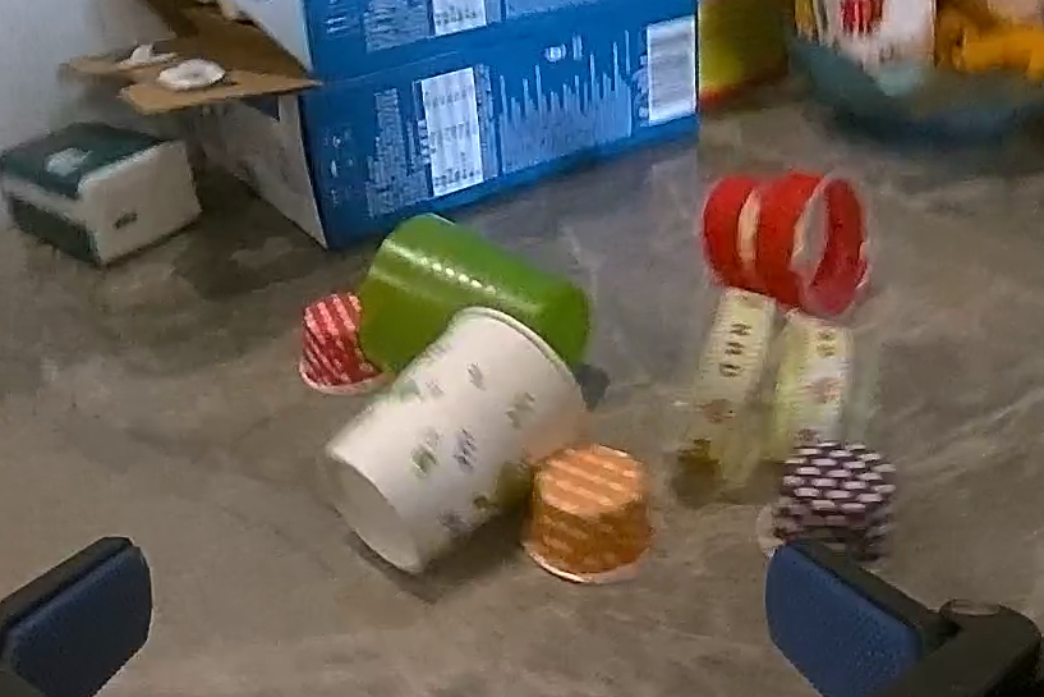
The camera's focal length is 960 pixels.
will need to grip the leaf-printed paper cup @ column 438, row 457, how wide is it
2.4 inches.
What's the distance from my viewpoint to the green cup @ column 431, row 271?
15.9 inches.
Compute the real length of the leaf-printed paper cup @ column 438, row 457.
3.8 inches.
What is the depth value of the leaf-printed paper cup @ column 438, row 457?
12.6 inches.
